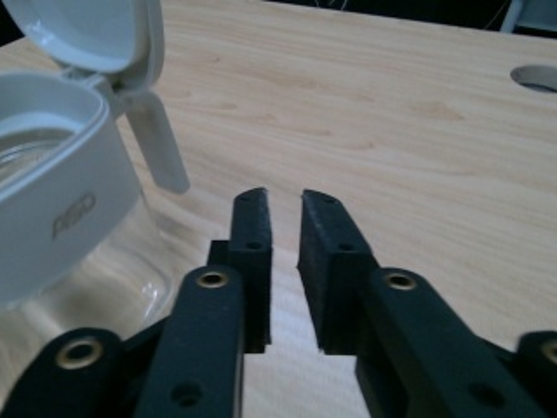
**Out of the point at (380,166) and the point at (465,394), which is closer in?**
The point at (465,394).

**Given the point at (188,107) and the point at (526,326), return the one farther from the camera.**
The point at (188,107).

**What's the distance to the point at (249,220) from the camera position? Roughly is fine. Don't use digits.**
Eighty-nine millimetres.

